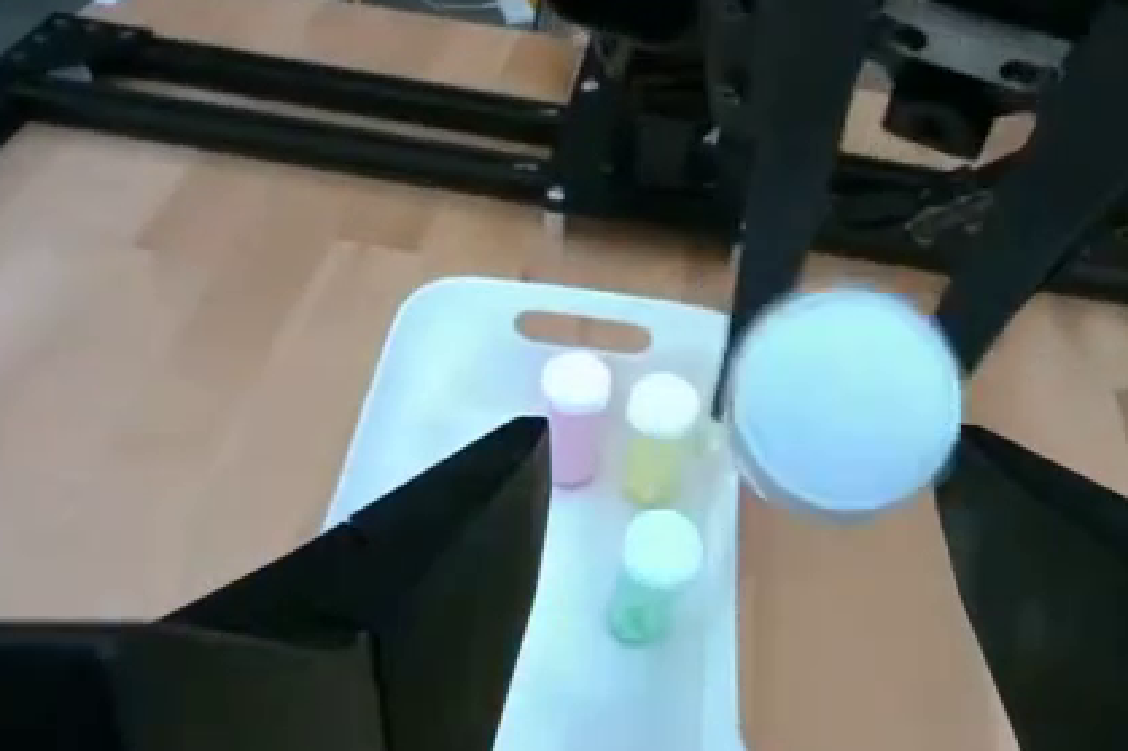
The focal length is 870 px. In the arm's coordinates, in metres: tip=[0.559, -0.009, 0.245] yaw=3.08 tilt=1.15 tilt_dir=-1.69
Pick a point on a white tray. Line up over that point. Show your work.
White tray: pixel (620, 711)
Going straight down, the gripper lands at: (747, 465)
Gap right in the picture ≈ 0.006 m (measured in the arm's xy plane; from this camera angle, the point appears left of the landing spot)
Gap up in the picture ≈ 0.062 m (measured in the arm's xy plane; from this camera angle, the point appears below the landing spot)
Picture right, in the arm's axes = (cos(yaw), sin(yaw)) = (cos(3.08), sin(3.08)) = (-0.998, 0.062)
Picture up, in the arm's axes = (-sin(yaw), cos(yaw)) = (-0.062, -0.998)
Move = gap right * picture right + gap up * picture up = 0.006 * (-0.998, 0.062) + 0.062 * (-0.062, -0.998) = (-0.010, -0.062) m
New position = tip + move = (0.559, -0.009) + (-0.010, -0.062) = (0.549, -0.071) m
Length of the move = sqrt((-0.010)^2 + (-0.062)^2) = 0.063 m
Lined up before moving (within 0.02 m)? 0.063 >= 0.02, so no
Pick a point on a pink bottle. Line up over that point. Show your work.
Pink bottle: pixel (572, 375)
Going straight down, the gripper lands at: (747, 465)
Gap right in the picture ≈ -0.025 m
Gap up in the picture ≈ 0.164 m
Picture right, in the arm's axes = (cos(yaw), sin(yaw)) = (cos(3.08), sin(3.08)) = (-0.998, 0.062)
Picture up, in the arm's axes = (-sin(yaw), cos(yaw)) = (-0.062, -0.998)
Move = gap right * picture right + gap up * picture up = -0.025 * (-0.998, 0.062) + 0.164 * (-0.062, -0.998) = (0.015, -0.165) m
New position = tip + move = (0.559, -0.009) + (0.015, -0.165) = (0.574, -0.174) m
Length of the move = sqrt(0.015^2 + (-0.165)^2) = 0.166 m
Lined up before moving (within 0.02 m)? 0.166 >= 0.02, so no
